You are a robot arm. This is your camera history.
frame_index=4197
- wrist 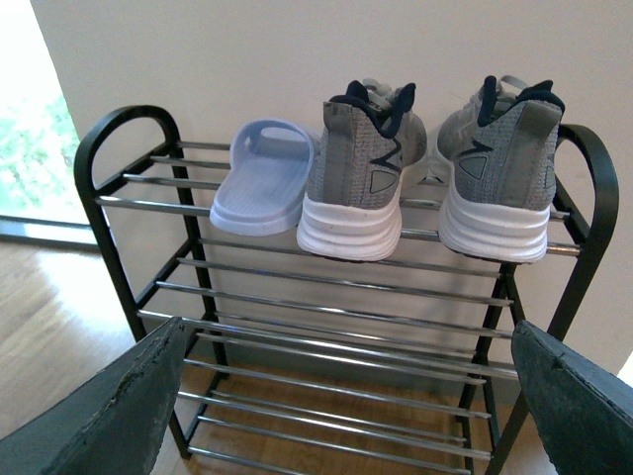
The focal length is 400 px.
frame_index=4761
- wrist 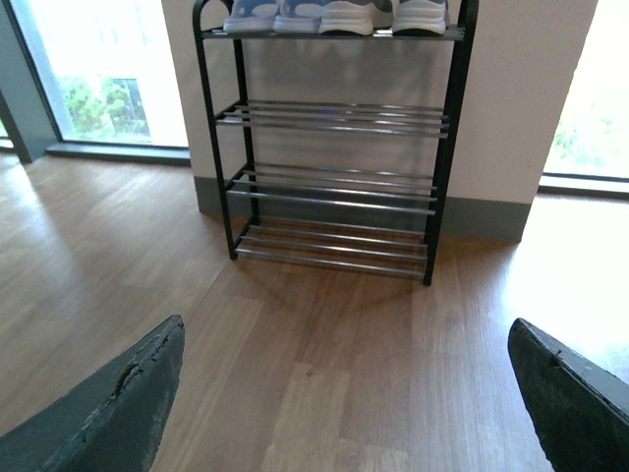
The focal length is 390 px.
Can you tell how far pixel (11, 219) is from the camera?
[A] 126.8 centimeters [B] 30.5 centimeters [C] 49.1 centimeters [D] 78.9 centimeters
[A] 126.8 centimeters
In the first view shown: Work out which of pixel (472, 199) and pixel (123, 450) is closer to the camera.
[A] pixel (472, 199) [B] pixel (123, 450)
[B] pixel (123, 450)
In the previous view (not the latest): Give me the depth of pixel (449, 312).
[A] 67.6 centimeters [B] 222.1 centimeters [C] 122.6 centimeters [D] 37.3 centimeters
[A] 67.6 centimeters
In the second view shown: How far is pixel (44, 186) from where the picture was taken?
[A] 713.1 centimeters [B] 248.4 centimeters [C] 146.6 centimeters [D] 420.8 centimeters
[C] 146.6 centimeters
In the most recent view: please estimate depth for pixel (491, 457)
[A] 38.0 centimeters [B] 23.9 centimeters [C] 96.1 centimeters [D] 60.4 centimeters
[D] 60.4 centimeters
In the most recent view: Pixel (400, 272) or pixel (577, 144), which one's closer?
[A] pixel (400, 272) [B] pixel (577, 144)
[A] pixel (400, 272)
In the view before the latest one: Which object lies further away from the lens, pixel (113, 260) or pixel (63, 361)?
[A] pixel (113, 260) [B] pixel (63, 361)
[B] pixel (63, 361)
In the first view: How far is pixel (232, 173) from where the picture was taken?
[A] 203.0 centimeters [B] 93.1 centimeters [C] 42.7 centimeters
[C] 42.7 centimeters
